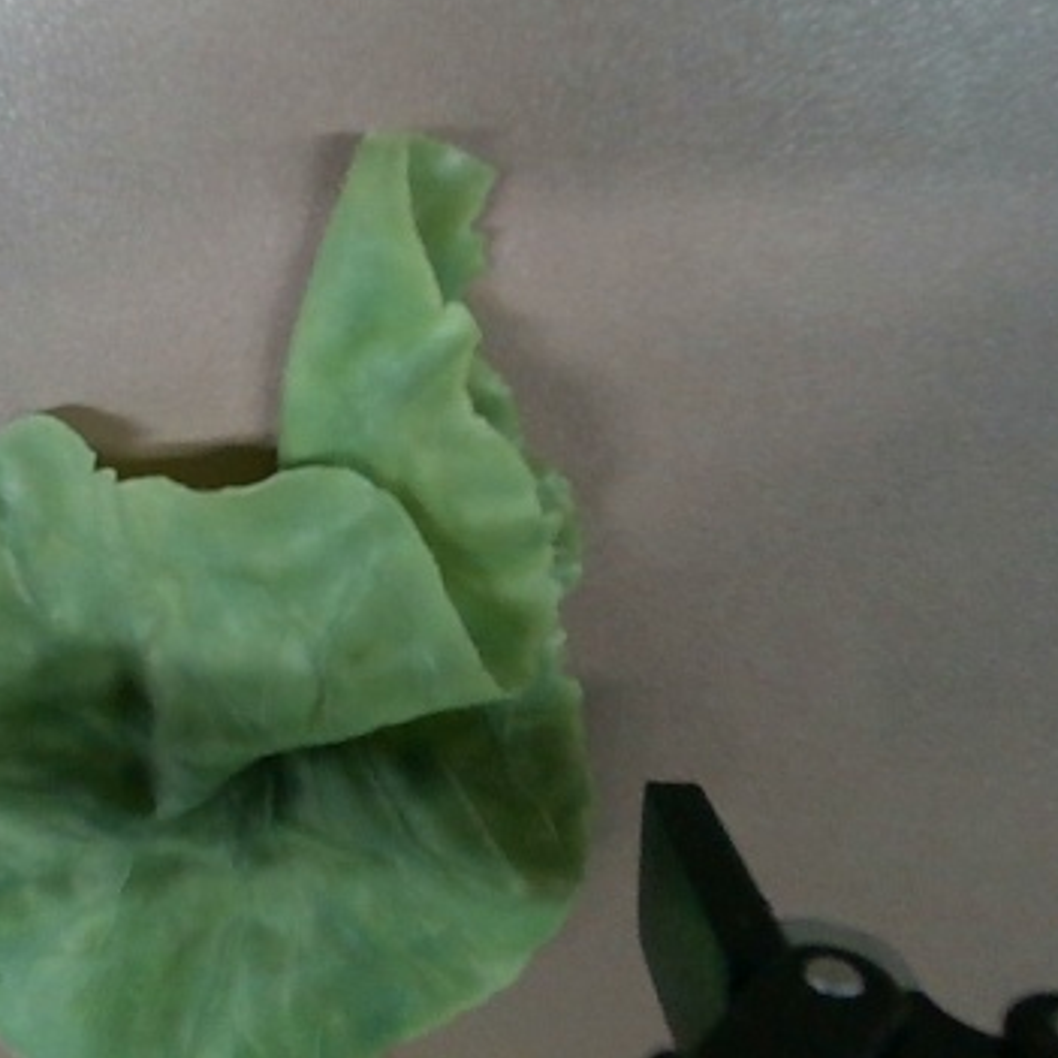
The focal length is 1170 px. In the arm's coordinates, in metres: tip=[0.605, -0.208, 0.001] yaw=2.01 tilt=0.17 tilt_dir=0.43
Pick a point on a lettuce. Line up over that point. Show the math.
Lettuce: at (212, 749)
Spot straight below the gripper: (309, 840)
Error right in the image ≈ -0.010 m
Error up in the image ≈ 0.024 m
Image right, in the arm's axes = (cos(yaw), sin(yaw)) = (cos(2.01), sin(2.01)) = (-0.425, 0.905)
Image up, in the arm's axes = (-sin(yaw), cos(yaw)) = (-0.905, -0.425)
Move = error right × image right + error up × image up = -0.010 × (-0.425, 0.905) + 0.024 × (-0.905, -0.425) = (-0.017, -0.019) m
Goal = tip + move = (0.605, -0.208) + (-0.017, -0.019) = (0.588, -0.227) m
Distance to move = √((-0.017)² + (-0.019)²) = 0.025 m
Lined up to begin with (within 0.02 m)? 0.025 ≥ 0.02, so no
